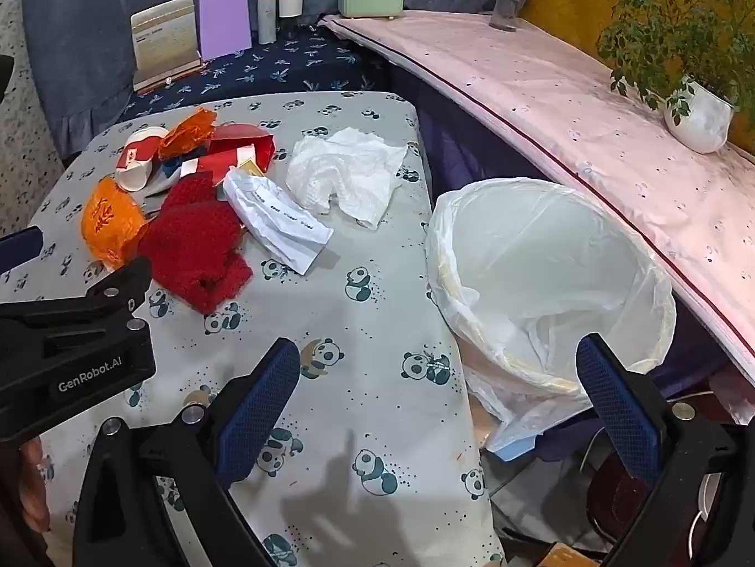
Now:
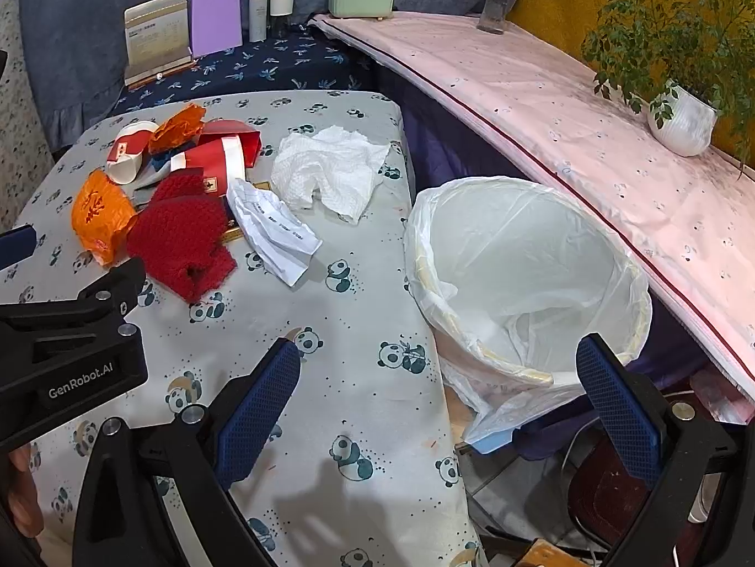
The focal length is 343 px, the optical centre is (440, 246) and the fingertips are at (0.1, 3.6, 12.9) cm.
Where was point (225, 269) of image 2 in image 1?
[240, 278]
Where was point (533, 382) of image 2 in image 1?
[559, 391]
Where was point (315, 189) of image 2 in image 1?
[332, 193]
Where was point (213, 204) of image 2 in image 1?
[225, 210]
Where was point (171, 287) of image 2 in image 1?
[185, 298]
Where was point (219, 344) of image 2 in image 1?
[235, 356]
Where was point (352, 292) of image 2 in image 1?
[373, 301]
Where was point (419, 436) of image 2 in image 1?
[445, 449]
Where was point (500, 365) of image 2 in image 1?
[528, 375]
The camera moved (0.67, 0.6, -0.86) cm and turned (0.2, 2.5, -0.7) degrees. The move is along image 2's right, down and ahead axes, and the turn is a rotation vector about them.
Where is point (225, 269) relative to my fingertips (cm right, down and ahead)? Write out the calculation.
Same point in image 1: (240, 278)
Lens distortion: too large to triangulate
Depth by eye ≈ 25.1 cm
Right of the camera ≈ -18.4 cm
Down from the camera ≈ 2.0 cm
Offset = (right, down, depth) - fingertips = (-18.4, 2.0, 25.1) - (0.1, 3.6, 12.9) = (-18.5, -1.6, 12.2) cm
If I closed now, would that point be between the fingertips? no
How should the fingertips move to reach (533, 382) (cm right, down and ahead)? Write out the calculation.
Same point in image 1: (559, 391)
Lens distortion: too large to triangulate
Depth by eye ≈ 22.9 cm
Right of the camera ≈ 6.8 cm
Down from the camera ≈ 9.9 cm
Offset = (right, down, depth) - fingertips = (6.8, 9.9, 22.9) - (0.1, 3.6, 12.9) = (6.7, 6.3, 10.0) cm
If I closed now, would that point be between the fingertips? no
